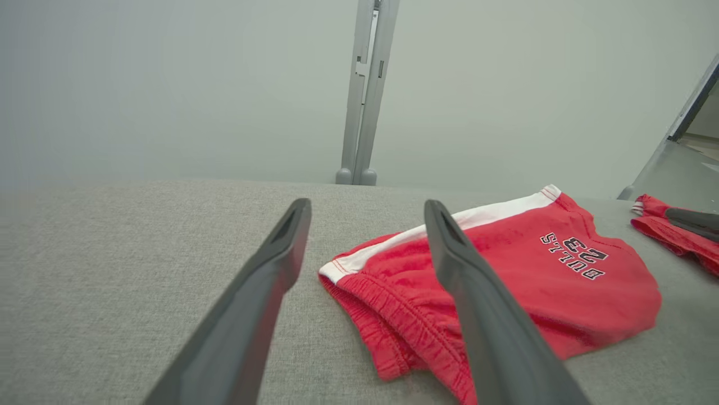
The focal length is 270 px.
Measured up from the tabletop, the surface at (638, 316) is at 2.8 centimeters.
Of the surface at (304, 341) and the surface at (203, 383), the surface at (203, 383) is higher.
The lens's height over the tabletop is 18.3 centimeters.
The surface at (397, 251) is 3.4 centimeters above the tabletop.
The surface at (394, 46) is 17.0 centimeters above the tabletop.
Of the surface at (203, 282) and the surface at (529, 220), the surface at (529, 220) is higher.
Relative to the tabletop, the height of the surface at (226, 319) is 12.4 centimeters.
